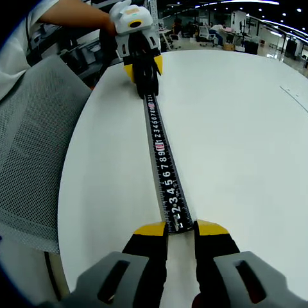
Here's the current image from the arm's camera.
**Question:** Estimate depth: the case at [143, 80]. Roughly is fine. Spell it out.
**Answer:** Twenty-four centimetres

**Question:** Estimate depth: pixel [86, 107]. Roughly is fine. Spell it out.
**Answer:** Thirty-one centimetres

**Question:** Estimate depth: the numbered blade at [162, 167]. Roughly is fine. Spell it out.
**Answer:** Fifteen centimetres

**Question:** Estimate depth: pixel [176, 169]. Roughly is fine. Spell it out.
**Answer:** Fifteen centimetres

